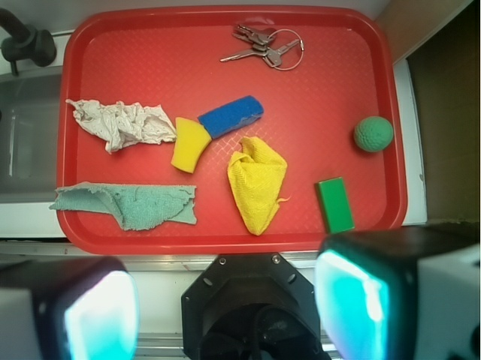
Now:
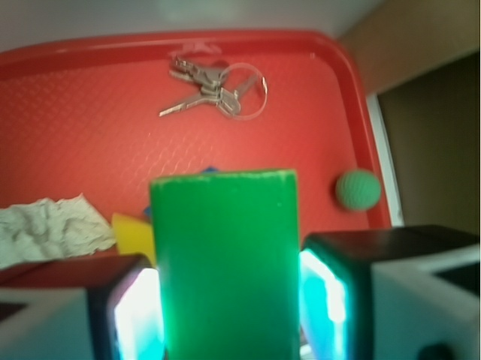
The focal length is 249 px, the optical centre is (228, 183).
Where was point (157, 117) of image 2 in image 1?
[219, 62]
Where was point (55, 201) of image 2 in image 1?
[143, 106]
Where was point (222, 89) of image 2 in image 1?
[269, 48]
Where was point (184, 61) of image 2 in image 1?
[244, 26]
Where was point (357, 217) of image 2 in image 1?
[374, 165]
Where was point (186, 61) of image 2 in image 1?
[245, 27]
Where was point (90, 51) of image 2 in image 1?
[183, 14]
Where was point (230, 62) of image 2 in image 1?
[278, 29]
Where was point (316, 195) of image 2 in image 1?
[337, 138]
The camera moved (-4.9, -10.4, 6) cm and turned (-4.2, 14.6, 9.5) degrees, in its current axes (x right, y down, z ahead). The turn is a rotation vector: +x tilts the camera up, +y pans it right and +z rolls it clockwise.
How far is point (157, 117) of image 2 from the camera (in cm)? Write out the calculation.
In image 1: (219, 62)
Lens distortion: small
With the camera's turn undone = (219, 62) rotated by (4.2, -14.6, -9.5) degrees = (128, 40)
Parallax in y = 40 − 117 = -77 px
Pixels from centre = 40 − 183 = -143 px
Depth = (focal length × move down − pixels from centre × move ahead) ÷ parallax = (249 × (-10.4) − (-143) × 6) ÷ (-77) = (-2589.6 − (-858)) ÷ (-77) = -1731.6 ÷ (-77) = 22.5 cm
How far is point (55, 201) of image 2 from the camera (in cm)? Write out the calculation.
In image 1: (143, 106)
Lens distortion: too large to triangulate
Estimated depth ≈ 19.4 cm
